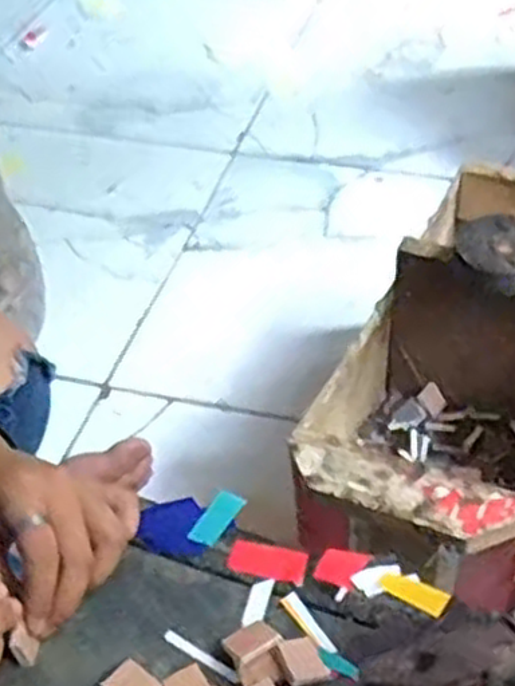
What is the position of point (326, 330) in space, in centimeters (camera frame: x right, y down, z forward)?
(6.8, -1.1, 91.5)

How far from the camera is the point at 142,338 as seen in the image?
3.097ft

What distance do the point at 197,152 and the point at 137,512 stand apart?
73.1 cm

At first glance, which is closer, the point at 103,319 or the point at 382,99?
the point at 103,319

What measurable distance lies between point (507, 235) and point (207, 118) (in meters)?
0.644

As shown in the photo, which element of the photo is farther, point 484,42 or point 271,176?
point 484,42

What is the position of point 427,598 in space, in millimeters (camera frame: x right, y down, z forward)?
(90, 135, 474)

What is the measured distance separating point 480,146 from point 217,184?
0.312 m

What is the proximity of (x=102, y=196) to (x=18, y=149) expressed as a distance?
14.1 centimetres

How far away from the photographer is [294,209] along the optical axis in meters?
1.066

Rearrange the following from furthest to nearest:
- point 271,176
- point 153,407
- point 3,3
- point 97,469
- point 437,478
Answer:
point 3,3 > point 271,176 > point 153,407 > point 97,469 > point 437,478

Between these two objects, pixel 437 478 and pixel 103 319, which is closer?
pixel 437 478

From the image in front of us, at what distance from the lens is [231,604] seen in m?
0.476

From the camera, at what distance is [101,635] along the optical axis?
46.8 cm

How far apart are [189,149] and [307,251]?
24.2 cm

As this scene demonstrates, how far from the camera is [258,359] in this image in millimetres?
909

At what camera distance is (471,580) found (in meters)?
0.620

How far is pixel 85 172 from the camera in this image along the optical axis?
1.140m

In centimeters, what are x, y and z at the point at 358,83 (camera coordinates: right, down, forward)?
(12.8, -31.9, 122.1)

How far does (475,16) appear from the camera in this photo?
133.9 centimetres

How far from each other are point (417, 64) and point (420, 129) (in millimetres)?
142

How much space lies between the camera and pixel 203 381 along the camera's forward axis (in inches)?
35.18

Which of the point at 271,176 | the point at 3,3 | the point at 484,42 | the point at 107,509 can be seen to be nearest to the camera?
the point at 107,509
